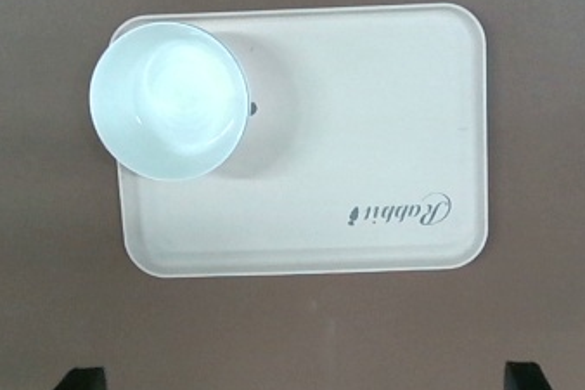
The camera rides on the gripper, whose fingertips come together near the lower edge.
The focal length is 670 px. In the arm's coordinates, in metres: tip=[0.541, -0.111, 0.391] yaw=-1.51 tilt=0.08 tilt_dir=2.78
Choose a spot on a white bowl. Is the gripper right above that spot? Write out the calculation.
White bowl: at (167, 91)
Where the gripper would land: (354, 123)
Gap right in the image ≈ -0.150 m
Gap up in the image ≈ 0.032 m
Image right, in the arm's axes = (cos(yaw), sin(yaw)) = (cos(-1.51), sin(-1.51)) = (0.061, -0.998)
Image up, in the arm's axes = (-sin(yaw), cos(yaw)) = (0.998, 0.061)
Move = gap right * image right + gap up * image up = -0.150 * (0.061, -0.998) + 0.032 * (0.998, 0.061) = (0.023, 0.152) m
New position = tip + move = (0.541, -0.111) + (0.023, 0.152) = (0.564, 0.041) m
Length of the move = sqrt(0.023^2 + 0.152^2) = 0.154 m
Lined up (within 0.02 m)? 0.154 >= 0.02, so no
